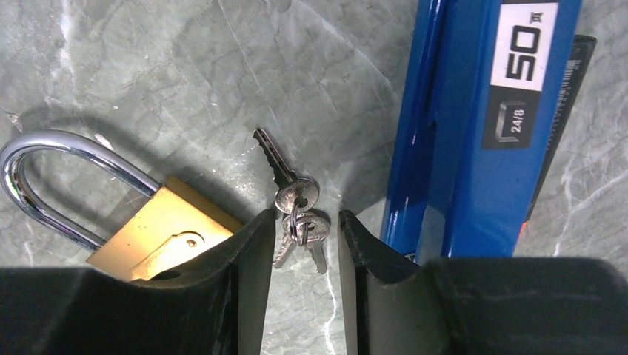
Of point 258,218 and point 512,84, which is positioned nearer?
point 512,84

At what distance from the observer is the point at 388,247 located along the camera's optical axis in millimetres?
94

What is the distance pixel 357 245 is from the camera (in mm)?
96

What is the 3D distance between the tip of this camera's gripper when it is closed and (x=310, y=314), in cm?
8.3

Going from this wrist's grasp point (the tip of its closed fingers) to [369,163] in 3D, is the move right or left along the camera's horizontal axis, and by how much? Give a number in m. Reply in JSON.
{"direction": "right", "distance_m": 0.027}

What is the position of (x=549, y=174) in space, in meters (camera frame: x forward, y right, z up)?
(0.141, 0.102, 0.001)

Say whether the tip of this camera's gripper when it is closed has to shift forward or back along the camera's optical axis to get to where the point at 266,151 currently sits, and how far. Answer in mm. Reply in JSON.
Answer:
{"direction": "back", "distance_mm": 18}

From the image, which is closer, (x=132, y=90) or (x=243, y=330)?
(x=243, y=330)

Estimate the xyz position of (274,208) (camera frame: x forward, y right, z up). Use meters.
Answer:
(0.150, -0.021, -0.015)

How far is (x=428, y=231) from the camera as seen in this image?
110 millimetres

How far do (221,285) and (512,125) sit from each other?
0.268ft

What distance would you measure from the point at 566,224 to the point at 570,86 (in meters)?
0.085

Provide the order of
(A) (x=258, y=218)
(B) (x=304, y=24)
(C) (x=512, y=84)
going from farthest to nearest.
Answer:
(A) (x=258, y=218) > (B) (x=304, y=24) > (C) (x=512, y=84)

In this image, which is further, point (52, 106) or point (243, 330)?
point (52, 106)

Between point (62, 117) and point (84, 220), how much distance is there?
0.180ft

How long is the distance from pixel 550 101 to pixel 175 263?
151mm

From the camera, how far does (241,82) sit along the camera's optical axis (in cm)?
11.7

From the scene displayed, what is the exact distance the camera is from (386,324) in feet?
0.178

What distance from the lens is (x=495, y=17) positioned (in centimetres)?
7.4

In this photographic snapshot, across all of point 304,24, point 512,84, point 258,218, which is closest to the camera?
point 512,84

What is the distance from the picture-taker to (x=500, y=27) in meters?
0.074

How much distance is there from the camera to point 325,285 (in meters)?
0.183

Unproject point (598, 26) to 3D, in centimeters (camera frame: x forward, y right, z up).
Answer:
(10.7, 9.4, 5.0)

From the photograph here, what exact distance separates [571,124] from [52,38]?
0.635 ft

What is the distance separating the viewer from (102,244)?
15.1 centimetres

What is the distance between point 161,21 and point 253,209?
8.3 centimetres

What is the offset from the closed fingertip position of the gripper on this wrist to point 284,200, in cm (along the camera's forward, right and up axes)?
(-0.5, -1.0, 0.8)
